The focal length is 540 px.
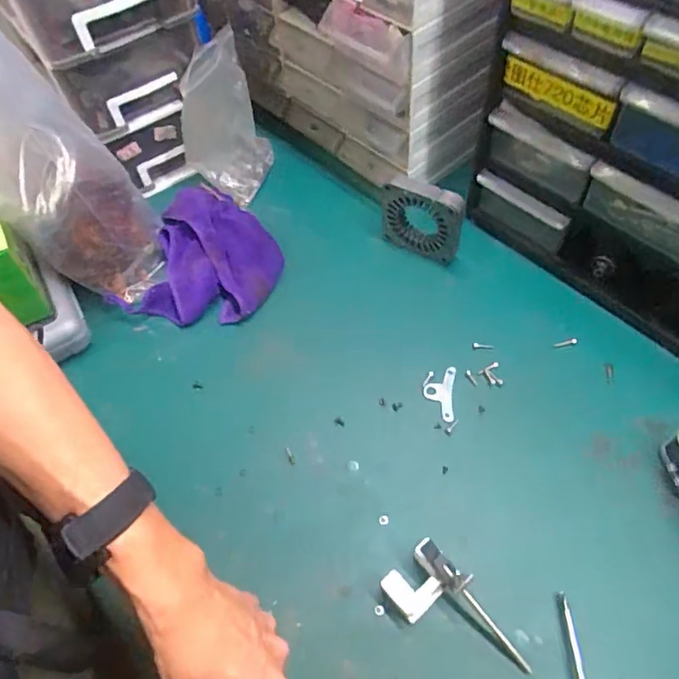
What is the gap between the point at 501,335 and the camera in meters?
0.568

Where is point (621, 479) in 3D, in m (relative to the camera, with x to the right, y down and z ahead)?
(0.252, 0.125, 0.482)

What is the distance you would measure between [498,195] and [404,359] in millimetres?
224

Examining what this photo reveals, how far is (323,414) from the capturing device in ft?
1.764

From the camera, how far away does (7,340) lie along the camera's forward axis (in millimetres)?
301

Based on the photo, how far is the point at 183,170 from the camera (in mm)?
731

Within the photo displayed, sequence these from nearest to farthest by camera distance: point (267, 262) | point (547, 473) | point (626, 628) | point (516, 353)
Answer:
1. point (626, 628)
2. point (547, 473)
3. point (516, 353)
4. point (267, 262)

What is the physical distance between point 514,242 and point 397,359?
8.31 inches

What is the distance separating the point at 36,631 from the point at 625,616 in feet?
1.422

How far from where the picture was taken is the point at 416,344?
1.885 feet

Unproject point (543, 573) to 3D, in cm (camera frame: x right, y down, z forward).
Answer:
(17.0, 19.5, 44.7)

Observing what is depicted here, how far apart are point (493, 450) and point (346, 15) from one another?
1.559 ft

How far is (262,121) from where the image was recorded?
0.800m

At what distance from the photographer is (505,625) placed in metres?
0.429

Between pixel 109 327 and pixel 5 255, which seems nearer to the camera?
pixel 5 255

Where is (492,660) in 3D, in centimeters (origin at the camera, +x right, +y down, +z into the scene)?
(11.8, 24.7, 41.4)

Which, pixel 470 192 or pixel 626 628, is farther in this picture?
pixel 470 192

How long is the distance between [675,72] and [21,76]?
564mm

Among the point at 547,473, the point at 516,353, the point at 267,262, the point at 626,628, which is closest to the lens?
the point at 626,628

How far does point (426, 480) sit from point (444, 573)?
0.313 feet

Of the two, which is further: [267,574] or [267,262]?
[267,262]

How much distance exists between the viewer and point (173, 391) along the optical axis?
0.557 m

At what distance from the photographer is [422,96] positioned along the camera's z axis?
584 millimetres
